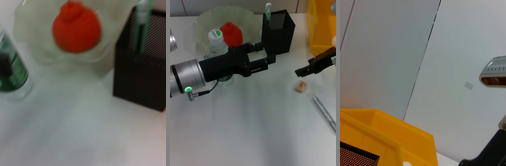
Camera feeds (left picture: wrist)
gripper opening for the orange at 75,28: 8.0 cm
more distant of the black pen holder at 148,79 / the orange at 75,28: the orange
range to the bottle at 18,74: 29.6 cm
